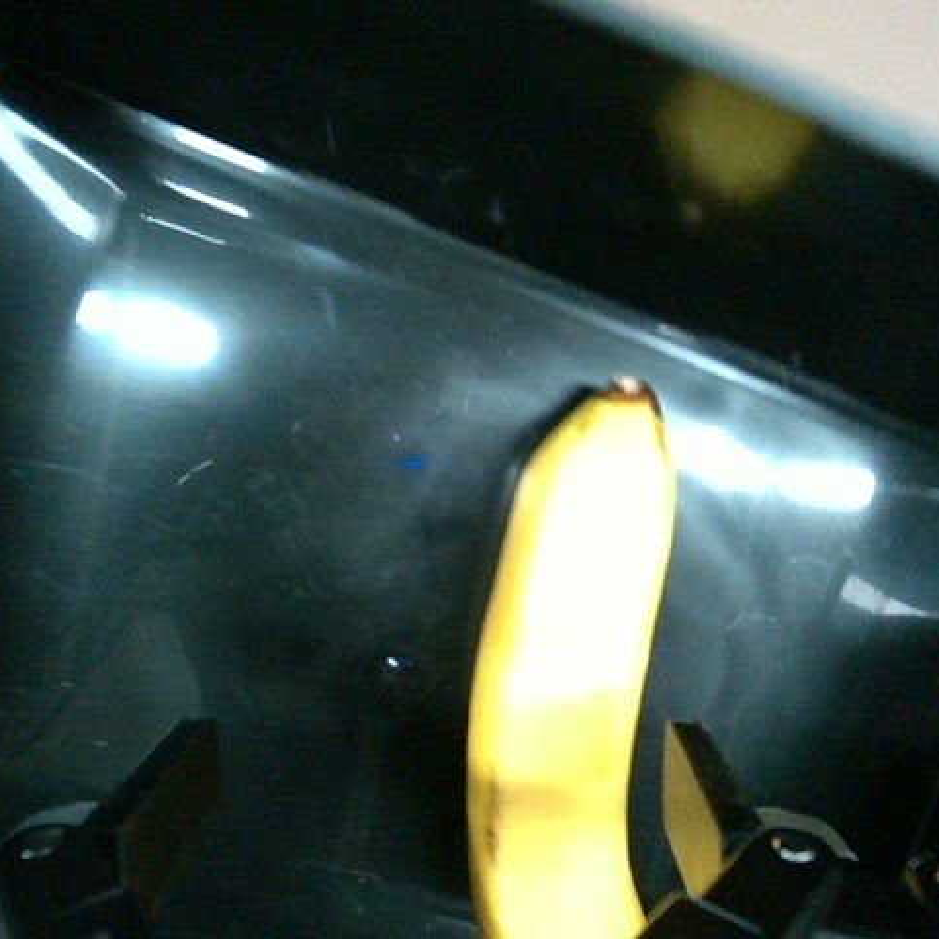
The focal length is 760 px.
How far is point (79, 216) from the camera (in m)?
0.186
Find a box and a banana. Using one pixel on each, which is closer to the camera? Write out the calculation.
Box: at (249, 490), depth ≈ 19.2 cm
Banana: at (572, 626), depth ≈ 15.9 cm
Compare the depths: 15.9 < 19.2
Closer to the camera: banana
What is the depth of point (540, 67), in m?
0.111
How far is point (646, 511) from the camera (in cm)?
16.1
